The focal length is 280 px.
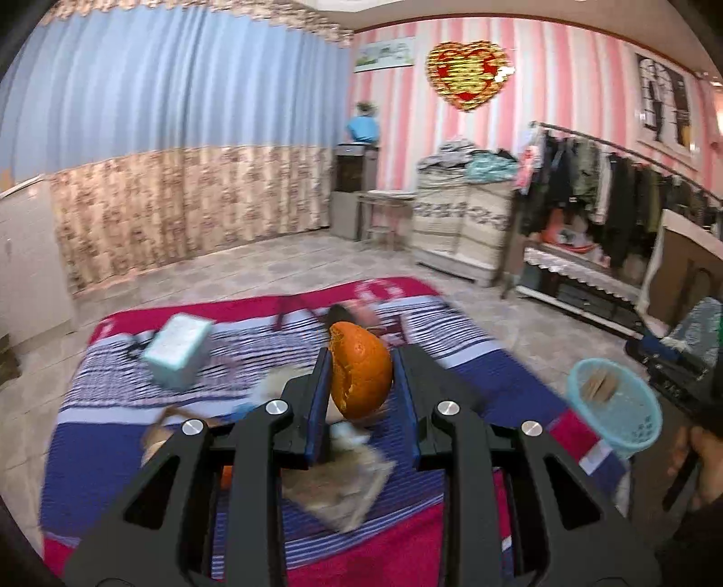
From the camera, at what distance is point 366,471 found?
9.04 inches

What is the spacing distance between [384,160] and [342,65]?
1313 mm

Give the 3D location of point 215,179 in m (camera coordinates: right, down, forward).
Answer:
(-1.248, -0.918, 2.026)

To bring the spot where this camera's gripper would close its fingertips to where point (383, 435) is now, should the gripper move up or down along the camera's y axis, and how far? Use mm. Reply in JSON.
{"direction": "down", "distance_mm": 134}

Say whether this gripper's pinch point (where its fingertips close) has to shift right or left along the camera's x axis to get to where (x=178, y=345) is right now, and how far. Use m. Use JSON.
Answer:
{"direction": "left", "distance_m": 0.246}

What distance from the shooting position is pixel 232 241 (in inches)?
94.45

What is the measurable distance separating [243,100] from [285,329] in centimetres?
240.0

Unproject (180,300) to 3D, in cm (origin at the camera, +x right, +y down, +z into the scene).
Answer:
(-110.9, 8.4, 145.9)

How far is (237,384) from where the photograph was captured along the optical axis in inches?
12.99

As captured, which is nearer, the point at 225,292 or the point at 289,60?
the point at 225,292

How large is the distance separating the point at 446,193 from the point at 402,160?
903mm

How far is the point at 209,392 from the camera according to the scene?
1.004 feet

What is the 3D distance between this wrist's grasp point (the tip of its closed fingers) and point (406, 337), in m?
0.35

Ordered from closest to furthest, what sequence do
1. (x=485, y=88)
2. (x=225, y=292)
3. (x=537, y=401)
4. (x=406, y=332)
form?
1. (x=537, y=401)
2. (x=406, y=332)
3. (x=225, y=292)
4. (x=485, y=88)

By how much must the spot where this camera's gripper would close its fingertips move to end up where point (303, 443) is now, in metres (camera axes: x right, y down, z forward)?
(-0.015, 0.006, -0.067)

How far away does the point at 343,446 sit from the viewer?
259mm

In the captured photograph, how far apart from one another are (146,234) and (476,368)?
2331 mm

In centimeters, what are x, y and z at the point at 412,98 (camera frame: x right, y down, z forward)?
(51.1, -190.2, 230.9)

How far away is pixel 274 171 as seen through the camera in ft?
7.99

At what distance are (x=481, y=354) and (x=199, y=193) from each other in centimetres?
235.4

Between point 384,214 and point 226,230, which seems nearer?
point 226,230

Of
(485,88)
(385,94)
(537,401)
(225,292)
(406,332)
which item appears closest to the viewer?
(537,401)

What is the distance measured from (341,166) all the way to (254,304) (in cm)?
261.8

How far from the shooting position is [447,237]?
81.10 inches

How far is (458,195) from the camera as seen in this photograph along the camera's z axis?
1.92m

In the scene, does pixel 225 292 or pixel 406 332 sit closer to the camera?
pixel 406 332

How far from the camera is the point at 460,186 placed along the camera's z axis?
1.88m
